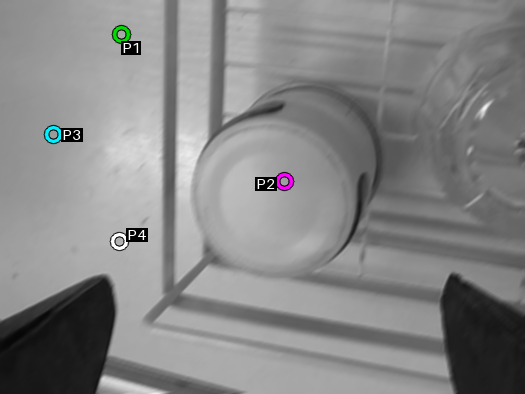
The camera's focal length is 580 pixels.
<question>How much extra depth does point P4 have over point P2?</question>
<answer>175 mm</answer>
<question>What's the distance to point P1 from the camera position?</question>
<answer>354 mm</answer>
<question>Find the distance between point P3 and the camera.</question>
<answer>382 mm</answer>
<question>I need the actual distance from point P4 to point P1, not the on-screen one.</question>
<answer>133 mm</answer>
